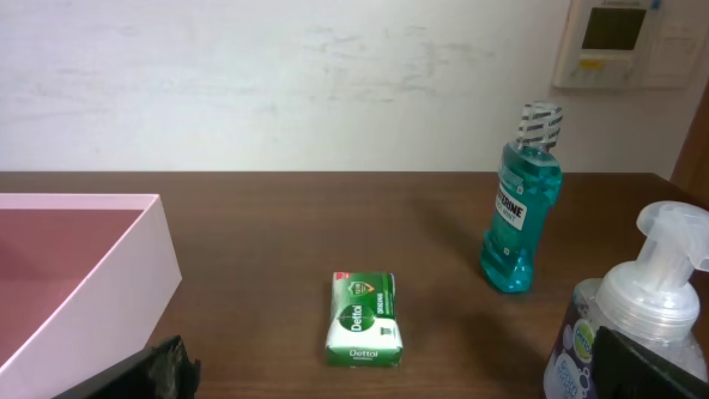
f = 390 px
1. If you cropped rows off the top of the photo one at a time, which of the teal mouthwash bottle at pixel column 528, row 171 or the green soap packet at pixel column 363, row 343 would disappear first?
The teal mouthwash bottle.
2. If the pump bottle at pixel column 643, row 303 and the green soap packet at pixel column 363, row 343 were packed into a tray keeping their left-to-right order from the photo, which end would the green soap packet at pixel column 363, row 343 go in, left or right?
Left.
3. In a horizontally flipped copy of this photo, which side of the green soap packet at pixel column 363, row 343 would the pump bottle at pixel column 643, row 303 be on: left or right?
Left.
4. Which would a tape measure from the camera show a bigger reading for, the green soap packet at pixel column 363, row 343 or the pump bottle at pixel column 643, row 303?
The green soap packet.
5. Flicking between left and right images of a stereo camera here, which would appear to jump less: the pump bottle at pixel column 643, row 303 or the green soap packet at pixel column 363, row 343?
The green soap packet.
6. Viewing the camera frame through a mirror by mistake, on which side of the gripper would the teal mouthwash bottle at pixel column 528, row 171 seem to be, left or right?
Left.
